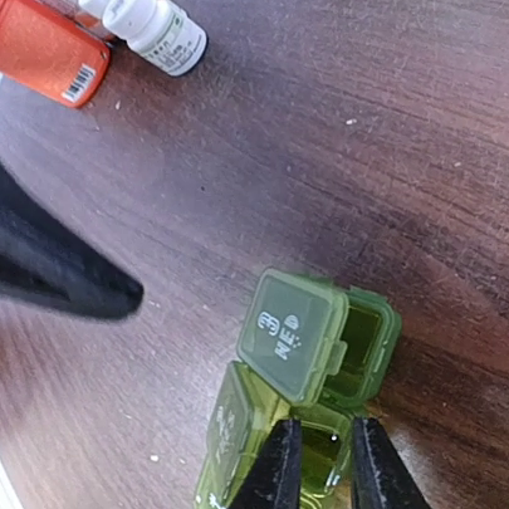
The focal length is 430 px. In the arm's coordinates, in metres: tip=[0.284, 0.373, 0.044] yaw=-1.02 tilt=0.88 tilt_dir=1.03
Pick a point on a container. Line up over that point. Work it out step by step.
Container: at (8, 30)
Spot straight below the gripper: (337, 434)
Offset right in the picture ≈ -0.178 m
Offset up in the picture ≈ 0.187 m
Picture right, in the arm's axes = (cos(yaw), sin(yaw)) = (cos(-1.02), sin(-1.02)) = (0.523, -0.852)
Picture up, in the arm's axes = (-sin(yaw), cos(yaw)) = (0.852, 0.523)
Move = offset right · picture right + offset up · picture up = -0.178 · (0.523, -0.852) + 0.187 · (0.852, 0.523) = (0.066, 0.249) m
Goal = tip + move = (0.284, 0.373) + (0.066, 0.249) = (0.350, 0.622) m
Length of the move = √(0.066² + 0.249²) = 0.258 m
Already lined up (within 0.02 m)? 0.258 ≥ 0.02, so no
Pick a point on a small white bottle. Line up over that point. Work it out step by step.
Small white bottle: at (156, 28)
Spot straight below the gripper: (337, 434)
Offset right in the picture ≈ -0.084 m
Offset up in the picture ≈ 0.162 m
Picture right, in the arm's axes = (cos(yaw), sin(yaw)) = (cos(-1.02), sin(-1.02)) = (0.523, -0.852)
Picture up, in the arm's axes = (-sin(yaw), cos(yaw)) = (0.852, 0.523)
Move = offset right · picture right + offset up · picture up = -0.084 · (0.523, -0.852) + 0.162 · (0.852, 0.523) = (0.094, 0.156) m
Goal = tip + move = (0.284, 0.373) + (0.094, 0.156) = (0.378, 0.529) m
Length of the move = √(0.094² + 0.156²) = 0.182 m
Already lined up (within 0.02 m)? 0.182 ≥ 0.02, so no
